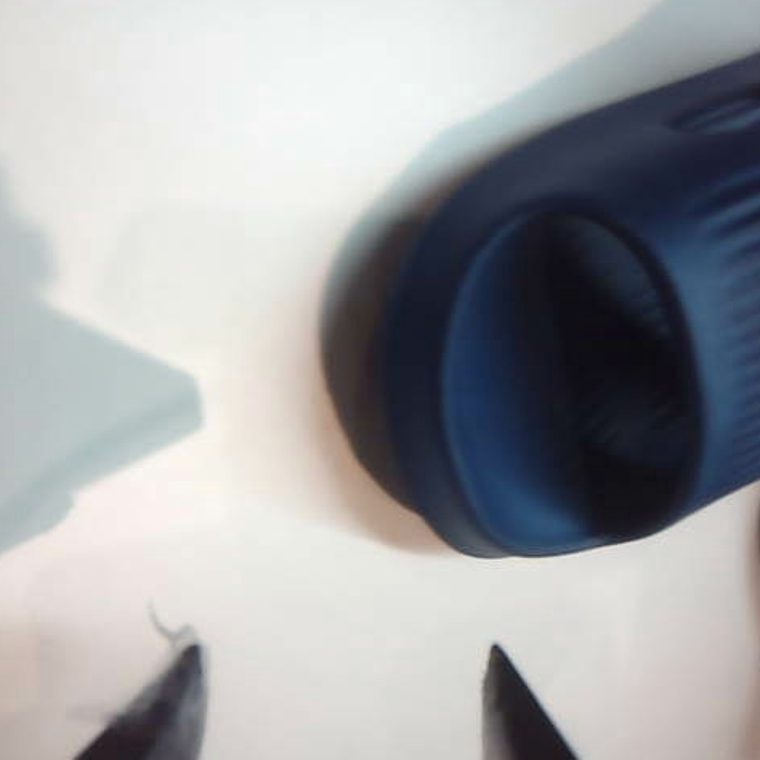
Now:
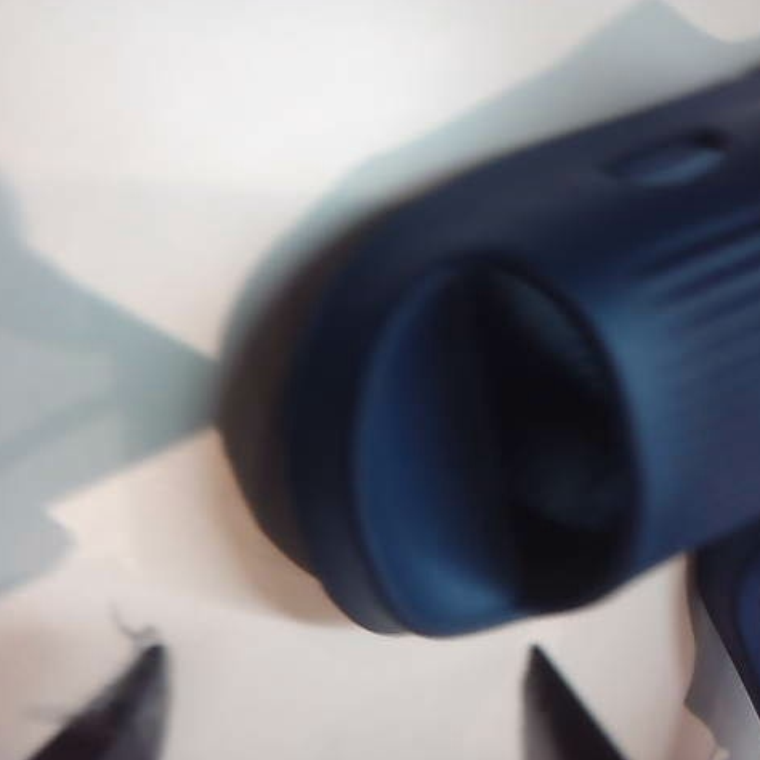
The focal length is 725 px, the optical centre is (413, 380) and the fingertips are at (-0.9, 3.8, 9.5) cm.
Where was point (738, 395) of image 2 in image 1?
out of view
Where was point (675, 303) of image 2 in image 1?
[735, 237]
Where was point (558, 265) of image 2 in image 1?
[626, 207]
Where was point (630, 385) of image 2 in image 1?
[692, 312]
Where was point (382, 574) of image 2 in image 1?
[469, 495]
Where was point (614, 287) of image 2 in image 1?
[678, 224]
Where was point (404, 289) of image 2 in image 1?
[487, 236]
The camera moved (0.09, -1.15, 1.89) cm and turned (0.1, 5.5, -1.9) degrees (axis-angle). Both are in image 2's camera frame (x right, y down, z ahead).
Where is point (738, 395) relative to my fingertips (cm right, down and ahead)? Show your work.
In image 1: out of view, so can't triangulate
Depth by eye ~ 14.7 cm
Right of the camera = (x - centre x) * depth / focal length = (738 - 413) * 14.7 / 725 = 6.6 cm
Down from the camera = (y - centre y) * depth / focal length = (395 - 380) * 14.7 / 725 = 0.3 cm
From the fingertips = (right, down, depth) - fingertips = (6.6, 0.3, 14.7) - (-0.9, 3.8, 9.5) = (7.5, -3.5, 5.2) cm
Between the fingers? no
